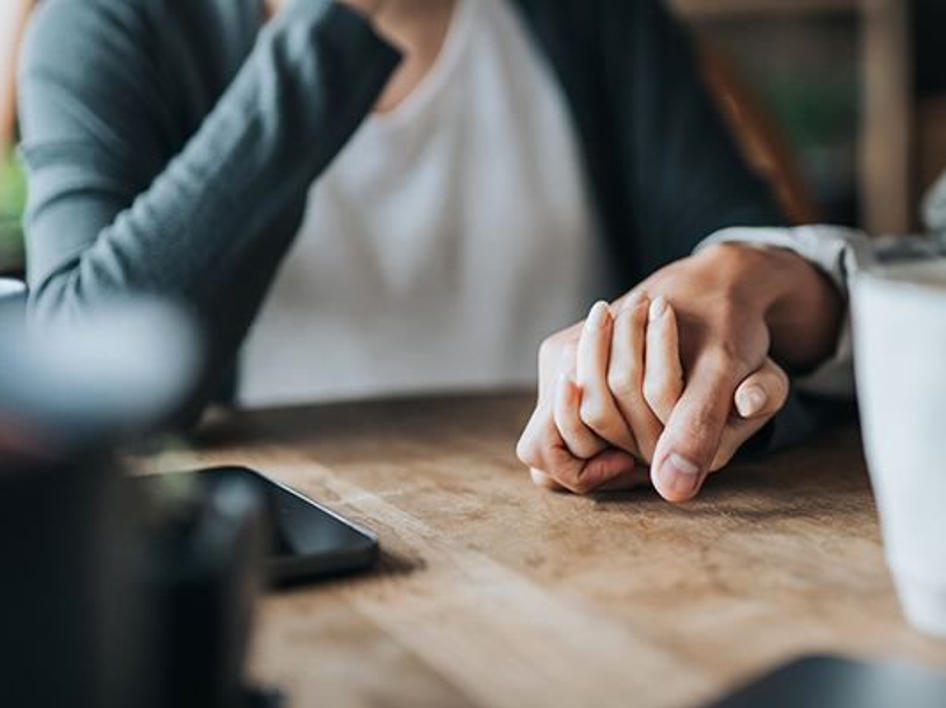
Input: In this picture, how far from the camera is the black phone screen at pixel (288, 517)? Use inches.
Output: about 20.2 inches
